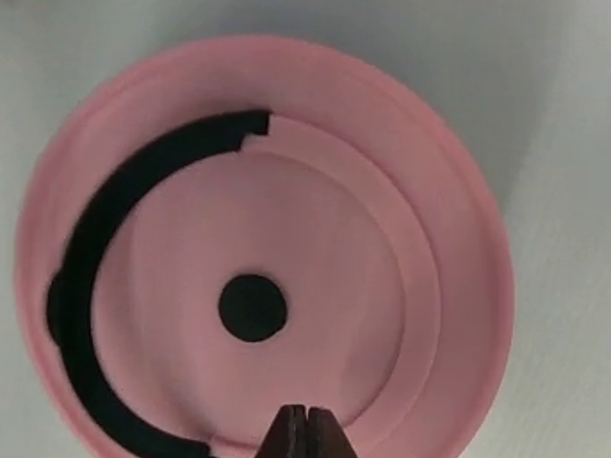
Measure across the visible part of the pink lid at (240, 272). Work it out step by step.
Actual size ≈ 11.8 cm
Opposite edges: (17, 289), (507, 253)
Size in pixels = sqrt((507 - 17)^2 + (289 - 253)^2) = 491 px
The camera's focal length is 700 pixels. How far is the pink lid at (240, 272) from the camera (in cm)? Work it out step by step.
Depth = focal length * actual size / size in pixels = 700 * 11.8 / 491 = 16.8 cm
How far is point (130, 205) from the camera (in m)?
0.168
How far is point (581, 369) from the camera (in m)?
0.231
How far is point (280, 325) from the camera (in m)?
0.173
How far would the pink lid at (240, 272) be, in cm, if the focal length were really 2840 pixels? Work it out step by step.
Depth = focal length * actual size / size in pixels = 2840 * 11.8 / 491 = 68.3 cm
